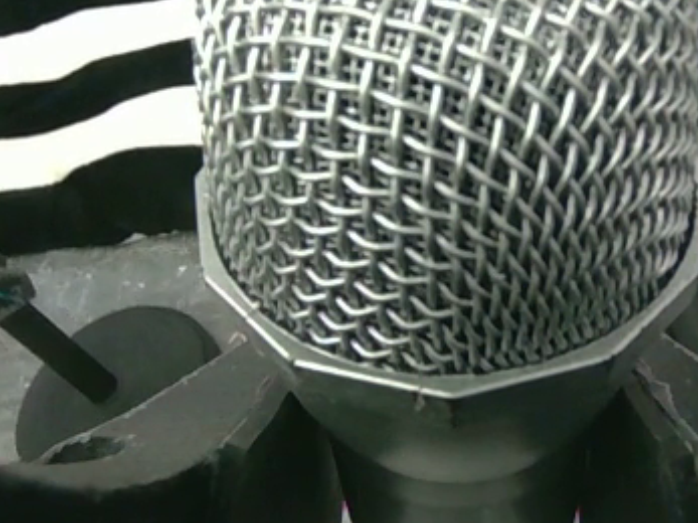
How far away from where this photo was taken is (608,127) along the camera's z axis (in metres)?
0.07

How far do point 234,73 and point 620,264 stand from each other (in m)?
0.04

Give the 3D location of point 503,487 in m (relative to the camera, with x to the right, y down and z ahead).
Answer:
(0.017, 0.024, 0.095)

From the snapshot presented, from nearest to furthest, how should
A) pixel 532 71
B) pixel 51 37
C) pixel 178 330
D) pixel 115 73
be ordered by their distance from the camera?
pixel 532 71, pixel 178 330, pixel 115 73, pixel 51 37

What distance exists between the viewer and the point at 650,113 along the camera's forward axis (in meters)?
0.07

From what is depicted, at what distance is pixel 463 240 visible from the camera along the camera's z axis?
0.07 m

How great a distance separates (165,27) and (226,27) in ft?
1.89

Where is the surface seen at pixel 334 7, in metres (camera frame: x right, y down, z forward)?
(-0.001, -0.020, 0.066)

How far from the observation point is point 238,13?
71 millimetres

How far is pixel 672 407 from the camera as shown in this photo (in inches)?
3.35

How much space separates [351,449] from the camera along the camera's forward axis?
0.10 m

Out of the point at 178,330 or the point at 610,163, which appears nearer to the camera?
the point at 610,163

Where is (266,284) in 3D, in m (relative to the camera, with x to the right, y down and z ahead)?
(-0.007, 0.002, 0.078)

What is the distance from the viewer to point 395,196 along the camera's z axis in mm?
68

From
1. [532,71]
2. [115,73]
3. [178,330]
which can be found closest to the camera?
[532,71]

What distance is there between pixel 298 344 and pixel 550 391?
0.89 inches

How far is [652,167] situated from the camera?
0.07 meters

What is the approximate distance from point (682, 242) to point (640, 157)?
14mm

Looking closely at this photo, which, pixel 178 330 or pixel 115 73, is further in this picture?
pixel 115 73

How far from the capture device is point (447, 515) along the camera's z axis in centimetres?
9.9

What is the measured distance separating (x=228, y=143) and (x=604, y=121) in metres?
0.03
